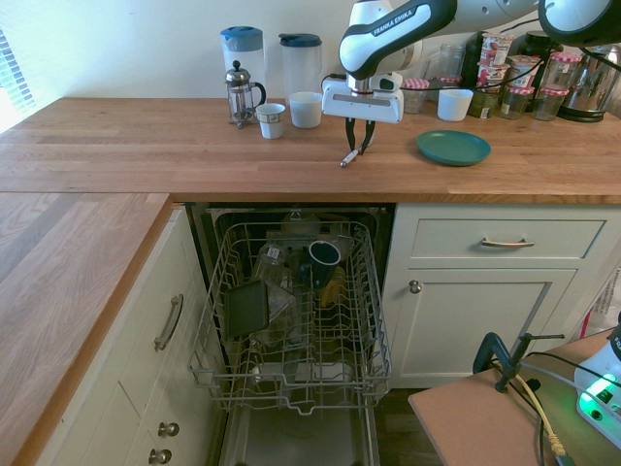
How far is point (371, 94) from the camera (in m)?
0.90
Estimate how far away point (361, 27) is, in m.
0.71
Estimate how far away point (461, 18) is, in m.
0.59
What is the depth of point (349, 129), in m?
0.98
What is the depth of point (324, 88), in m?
0.94
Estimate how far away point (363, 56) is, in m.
0.72
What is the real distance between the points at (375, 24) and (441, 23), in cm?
12.5
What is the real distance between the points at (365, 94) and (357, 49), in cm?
18.6
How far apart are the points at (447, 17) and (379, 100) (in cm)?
31.8
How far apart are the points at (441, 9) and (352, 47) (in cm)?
18.1
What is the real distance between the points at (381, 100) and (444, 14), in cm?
31.8
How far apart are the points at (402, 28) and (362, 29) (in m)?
0.09
